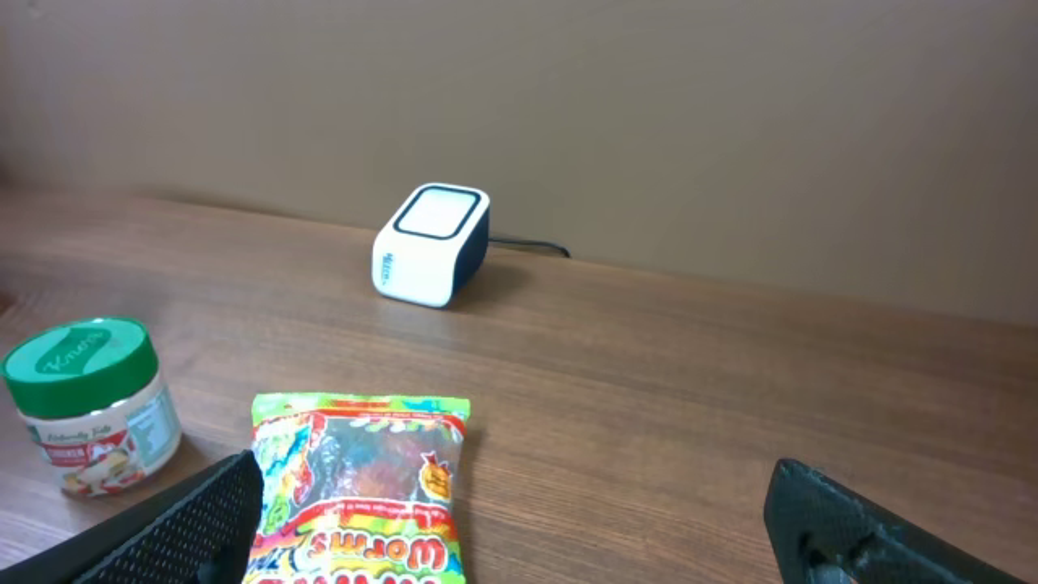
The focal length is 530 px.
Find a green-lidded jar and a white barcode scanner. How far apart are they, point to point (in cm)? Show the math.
Green-lidded jar: pixel (90, 404), depth ≈ 27.4 cm
White barcode scanner: pixel (432, 244), depth ≈ 49.9 cm
Gap across the image ≈ 17.8 cm
Depth gap = 49.9 - 27.4 = 22.5 cm
Total distance = √(gap across the image² + depth gap²) = √(17.8² + 22.5²) = 28.7 cm
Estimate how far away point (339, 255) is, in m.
0.613
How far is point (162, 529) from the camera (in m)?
0.069
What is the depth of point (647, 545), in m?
0.288
